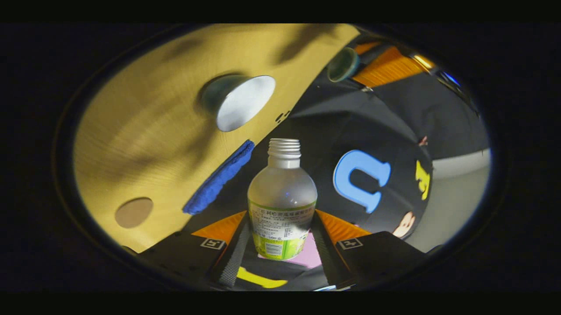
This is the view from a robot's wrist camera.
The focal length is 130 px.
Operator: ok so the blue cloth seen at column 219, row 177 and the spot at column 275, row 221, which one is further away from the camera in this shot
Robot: The blue cloth seen at column 219, row 177.
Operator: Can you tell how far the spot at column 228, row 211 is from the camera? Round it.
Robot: 51 centimeters.
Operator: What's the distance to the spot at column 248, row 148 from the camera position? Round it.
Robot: 40 centimeters.
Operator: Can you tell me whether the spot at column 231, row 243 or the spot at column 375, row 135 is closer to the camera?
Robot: The spot at column 231, row 243.
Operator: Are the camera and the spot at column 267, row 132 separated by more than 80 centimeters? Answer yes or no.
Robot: No.
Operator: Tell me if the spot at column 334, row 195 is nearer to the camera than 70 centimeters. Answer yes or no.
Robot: Yes.
